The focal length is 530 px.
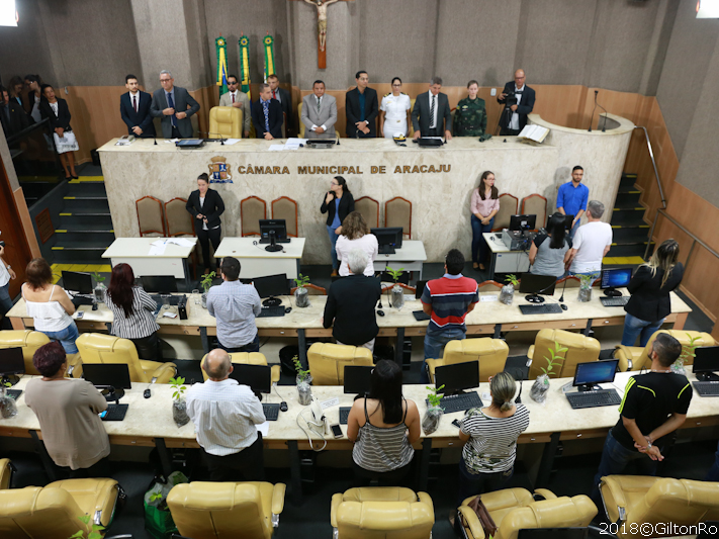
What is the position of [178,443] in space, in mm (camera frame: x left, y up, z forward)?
(1462, -1404, 4229)

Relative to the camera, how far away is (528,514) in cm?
320

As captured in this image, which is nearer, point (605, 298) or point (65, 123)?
point (605, 298)

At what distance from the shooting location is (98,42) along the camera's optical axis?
994cm

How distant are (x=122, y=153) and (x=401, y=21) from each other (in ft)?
20.0

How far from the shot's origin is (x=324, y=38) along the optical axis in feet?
30.5

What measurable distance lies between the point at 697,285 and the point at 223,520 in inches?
294

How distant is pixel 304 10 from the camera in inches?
360

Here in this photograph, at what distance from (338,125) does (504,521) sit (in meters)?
8.71

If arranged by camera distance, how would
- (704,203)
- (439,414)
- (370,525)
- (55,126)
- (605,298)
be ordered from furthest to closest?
(55,126) → (704,203) → (605,298) → (439,414) → (370,525)

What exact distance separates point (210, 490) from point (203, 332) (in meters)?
2.69

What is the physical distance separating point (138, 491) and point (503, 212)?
6.30 meters

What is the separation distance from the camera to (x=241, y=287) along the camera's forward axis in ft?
15.9

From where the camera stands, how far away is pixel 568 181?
323 inches

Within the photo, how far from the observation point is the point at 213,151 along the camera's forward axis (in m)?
7.84

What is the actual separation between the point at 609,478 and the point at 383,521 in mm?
2053

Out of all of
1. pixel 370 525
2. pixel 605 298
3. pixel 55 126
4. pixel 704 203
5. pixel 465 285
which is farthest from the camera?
pixel 55 126

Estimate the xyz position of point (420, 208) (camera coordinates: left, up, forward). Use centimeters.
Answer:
(-96, 96, 830)

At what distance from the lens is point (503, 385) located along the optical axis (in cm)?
336

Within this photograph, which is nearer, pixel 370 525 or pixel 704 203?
pixel 370 525

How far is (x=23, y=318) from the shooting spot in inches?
230

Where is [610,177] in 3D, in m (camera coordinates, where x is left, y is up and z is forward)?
(-3.98, 1.46, 8.39)

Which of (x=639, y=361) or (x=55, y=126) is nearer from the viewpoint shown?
(x=639, y=361)
